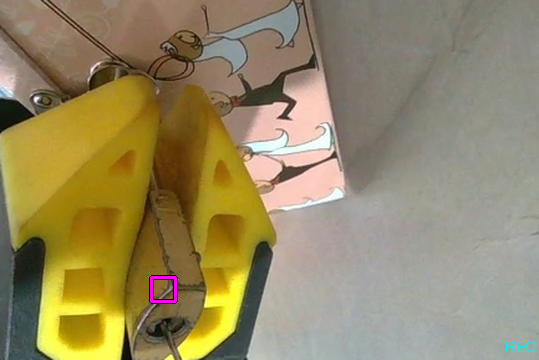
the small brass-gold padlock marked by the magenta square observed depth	9 cm
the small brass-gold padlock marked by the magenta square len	4 cm
